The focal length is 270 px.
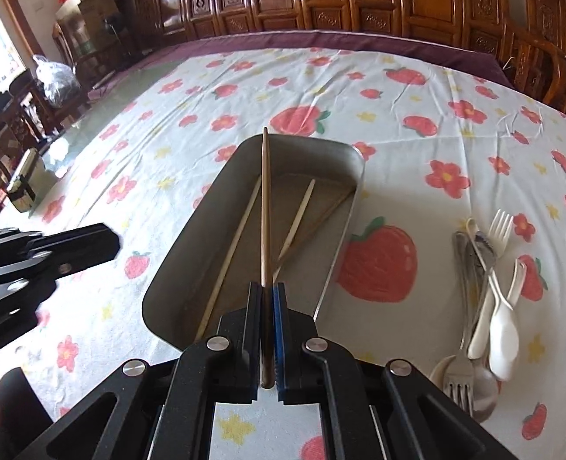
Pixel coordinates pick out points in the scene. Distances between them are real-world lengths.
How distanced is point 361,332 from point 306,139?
0.583 ft

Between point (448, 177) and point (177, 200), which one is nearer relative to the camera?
point (448, 177)

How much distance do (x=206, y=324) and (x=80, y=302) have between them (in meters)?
0.174

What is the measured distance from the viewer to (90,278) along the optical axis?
0.259 metres

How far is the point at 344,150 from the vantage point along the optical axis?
23.2cm

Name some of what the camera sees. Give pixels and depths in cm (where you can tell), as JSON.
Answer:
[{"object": "metal tray", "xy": [338, 245]}, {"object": "tabletop", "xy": [163, 149], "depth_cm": 37.4}]

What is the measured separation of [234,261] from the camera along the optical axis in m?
0.243

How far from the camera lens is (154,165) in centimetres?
35.4

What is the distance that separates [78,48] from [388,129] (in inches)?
77.68

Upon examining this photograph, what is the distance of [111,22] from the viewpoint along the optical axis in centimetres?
99.6

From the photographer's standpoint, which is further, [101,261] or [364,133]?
[364,133]

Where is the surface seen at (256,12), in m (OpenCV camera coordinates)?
(-0.112, -1.069, 0.998)

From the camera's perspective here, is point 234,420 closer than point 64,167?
Yes

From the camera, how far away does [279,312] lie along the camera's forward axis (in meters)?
0.099

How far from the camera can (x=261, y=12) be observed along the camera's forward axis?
992 mm

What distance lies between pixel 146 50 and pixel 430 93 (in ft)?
5.922

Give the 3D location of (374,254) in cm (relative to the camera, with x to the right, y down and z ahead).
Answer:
(8.1, 2.2, 22.6)

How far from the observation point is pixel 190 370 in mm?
65
